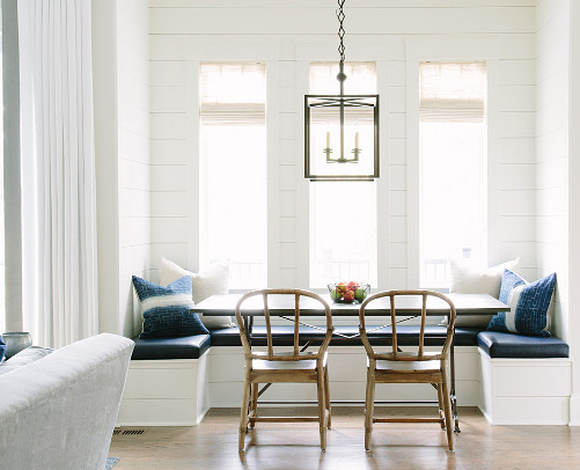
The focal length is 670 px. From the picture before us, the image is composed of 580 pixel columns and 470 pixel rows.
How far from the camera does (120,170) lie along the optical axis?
14.5 ft

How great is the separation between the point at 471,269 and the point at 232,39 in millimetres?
2501

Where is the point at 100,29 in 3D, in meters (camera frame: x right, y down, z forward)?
(-1.21, -1.32, 4.33)

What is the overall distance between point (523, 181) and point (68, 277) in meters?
3.31

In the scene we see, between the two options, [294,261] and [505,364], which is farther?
[294,261]

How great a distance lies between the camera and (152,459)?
3.79m

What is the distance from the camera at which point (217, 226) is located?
5.25 metres

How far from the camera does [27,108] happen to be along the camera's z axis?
14.0 ft

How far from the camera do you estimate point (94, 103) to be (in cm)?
434

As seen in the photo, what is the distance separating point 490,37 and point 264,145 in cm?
190

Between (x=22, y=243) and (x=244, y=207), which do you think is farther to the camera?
(x=244, y=207)

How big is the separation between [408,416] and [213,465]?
1464 mm

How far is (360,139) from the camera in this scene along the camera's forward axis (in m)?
3.89

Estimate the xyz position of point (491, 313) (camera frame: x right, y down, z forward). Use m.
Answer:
(1.20, 0.47, 3.96)

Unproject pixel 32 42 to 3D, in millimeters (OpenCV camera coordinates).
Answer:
(-1601, -1203, 4240)

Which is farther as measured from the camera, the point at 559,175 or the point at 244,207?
the point at 244,207

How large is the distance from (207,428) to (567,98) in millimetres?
3151

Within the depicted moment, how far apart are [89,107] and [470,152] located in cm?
279

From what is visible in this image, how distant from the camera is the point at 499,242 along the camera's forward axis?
5002 mm

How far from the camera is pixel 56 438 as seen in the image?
2141 mm

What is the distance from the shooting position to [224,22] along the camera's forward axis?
5.11 meters
